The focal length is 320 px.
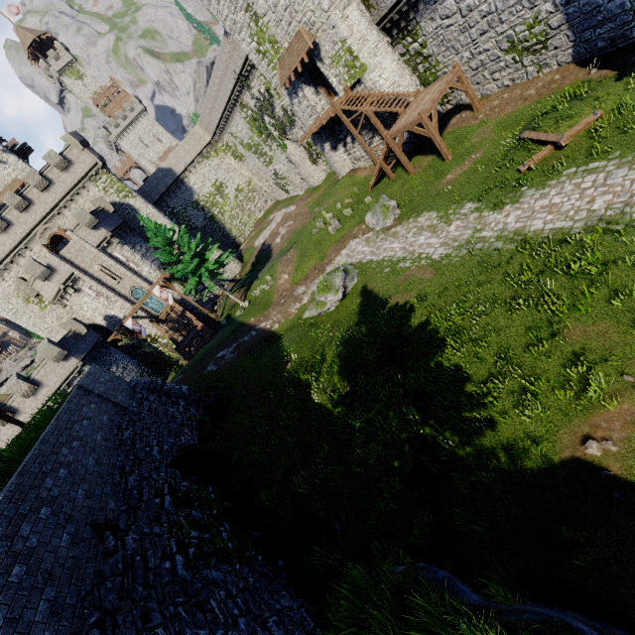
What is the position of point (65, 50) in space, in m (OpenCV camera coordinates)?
(-53.87, -57.27, 68.00)

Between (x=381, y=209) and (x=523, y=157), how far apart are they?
789 centimetres

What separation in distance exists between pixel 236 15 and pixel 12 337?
244 feet

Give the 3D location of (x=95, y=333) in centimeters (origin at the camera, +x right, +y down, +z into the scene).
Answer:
(-2431, 180, 3481)

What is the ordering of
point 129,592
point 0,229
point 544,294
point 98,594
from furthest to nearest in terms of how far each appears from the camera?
point 0,229, point 544,294, point 129,592, point 98,594

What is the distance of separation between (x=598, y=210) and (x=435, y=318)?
5864 mm

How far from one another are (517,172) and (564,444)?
39.5ft

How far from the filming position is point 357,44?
20656 mm

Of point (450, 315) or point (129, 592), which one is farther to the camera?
point (450, 315)

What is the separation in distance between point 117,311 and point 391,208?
32610 millimetres

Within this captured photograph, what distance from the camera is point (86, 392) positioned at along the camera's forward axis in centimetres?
1251

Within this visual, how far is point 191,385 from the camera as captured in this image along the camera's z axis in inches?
832

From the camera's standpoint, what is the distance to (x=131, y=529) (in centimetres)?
745

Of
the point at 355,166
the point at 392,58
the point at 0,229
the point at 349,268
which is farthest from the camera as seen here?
the point at 0,229

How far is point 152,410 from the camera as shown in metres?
14.1

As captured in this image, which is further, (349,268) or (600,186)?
(349,268)

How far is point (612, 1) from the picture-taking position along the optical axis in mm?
12547

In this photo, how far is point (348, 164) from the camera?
99.8 feet

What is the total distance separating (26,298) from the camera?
115ft

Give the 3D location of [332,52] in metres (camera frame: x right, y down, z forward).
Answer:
(1.06, -18.22, 21.80)

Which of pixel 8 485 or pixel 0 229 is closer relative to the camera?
pixel 8 485

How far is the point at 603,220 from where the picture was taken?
31.4 ft

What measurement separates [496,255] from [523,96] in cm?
1164
